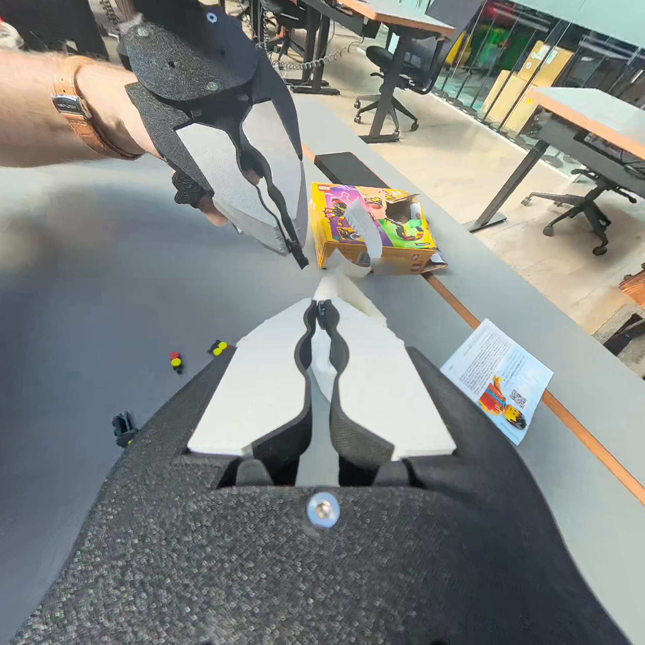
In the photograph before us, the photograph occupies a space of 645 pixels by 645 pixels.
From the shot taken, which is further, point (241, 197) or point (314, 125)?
point (314, 125)

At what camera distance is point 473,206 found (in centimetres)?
206.6

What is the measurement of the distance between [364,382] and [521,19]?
4543 mm

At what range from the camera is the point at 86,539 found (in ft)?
0.159

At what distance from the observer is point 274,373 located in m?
0.083

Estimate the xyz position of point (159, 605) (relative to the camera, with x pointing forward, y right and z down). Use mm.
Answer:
(39, -23, 41)

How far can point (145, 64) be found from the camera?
152 mm

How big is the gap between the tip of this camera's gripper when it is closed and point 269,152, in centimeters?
10.9

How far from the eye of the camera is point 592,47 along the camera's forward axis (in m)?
2.461

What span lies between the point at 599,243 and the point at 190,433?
120.25 inches

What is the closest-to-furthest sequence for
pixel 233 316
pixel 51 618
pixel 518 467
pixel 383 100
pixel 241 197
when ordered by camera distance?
1. pixel 51 618
2. pixel 518 467
3. pixel 241 197
4. pixel 233 316
5. pixel 383 100

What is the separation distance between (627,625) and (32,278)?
623mm

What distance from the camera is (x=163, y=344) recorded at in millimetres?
273

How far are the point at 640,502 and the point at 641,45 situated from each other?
3.868 m

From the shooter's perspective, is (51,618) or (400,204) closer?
(51,618)

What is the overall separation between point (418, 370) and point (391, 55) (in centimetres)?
326.3

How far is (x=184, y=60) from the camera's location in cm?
15.7

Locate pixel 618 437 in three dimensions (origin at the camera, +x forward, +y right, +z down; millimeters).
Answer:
(314, 344, 133)

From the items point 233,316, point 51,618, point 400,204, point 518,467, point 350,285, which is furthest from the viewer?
point 400,204

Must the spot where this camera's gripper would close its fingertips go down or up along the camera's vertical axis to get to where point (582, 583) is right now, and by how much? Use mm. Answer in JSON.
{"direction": "down", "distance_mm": 53}

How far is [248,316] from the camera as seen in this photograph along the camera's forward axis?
12.17 inches

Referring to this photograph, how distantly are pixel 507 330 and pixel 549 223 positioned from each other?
223.7 cm

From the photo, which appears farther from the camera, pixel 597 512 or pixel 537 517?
pixel 597 512

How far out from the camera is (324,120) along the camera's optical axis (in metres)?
0.658

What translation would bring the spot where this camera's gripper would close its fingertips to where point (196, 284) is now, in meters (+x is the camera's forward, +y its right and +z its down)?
(0.178, -0.149, -0.036)

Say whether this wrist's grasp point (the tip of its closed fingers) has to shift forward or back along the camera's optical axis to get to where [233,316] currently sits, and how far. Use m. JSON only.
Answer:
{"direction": "forward", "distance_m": 0.163}

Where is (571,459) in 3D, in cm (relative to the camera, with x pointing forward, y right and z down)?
(28.7, 26.4, 14.5)
